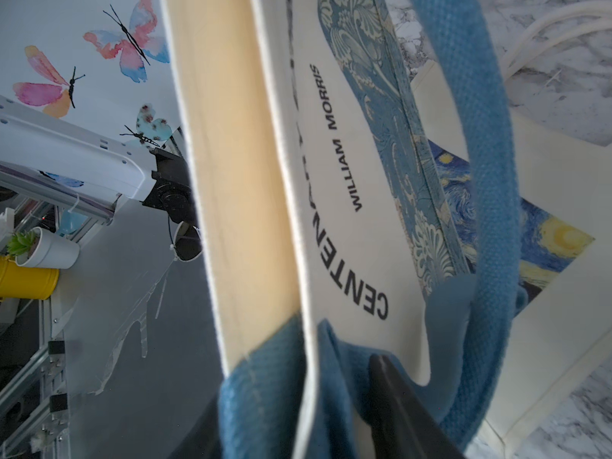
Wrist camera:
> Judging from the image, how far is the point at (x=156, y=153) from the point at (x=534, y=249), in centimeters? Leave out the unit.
51.3
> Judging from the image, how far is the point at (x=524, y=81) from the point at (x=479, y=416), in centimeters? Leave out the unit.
43.9
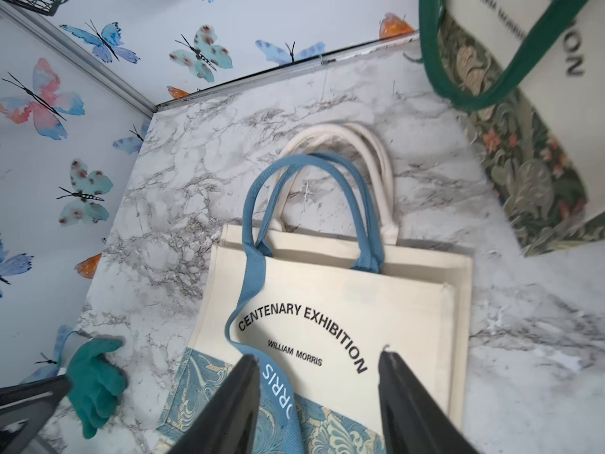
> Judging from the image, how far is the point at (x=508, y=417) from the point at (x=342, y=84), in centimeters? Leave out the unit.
46.1
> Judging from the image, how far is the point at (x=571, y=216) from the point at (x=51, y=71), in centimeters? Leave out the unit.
90.2
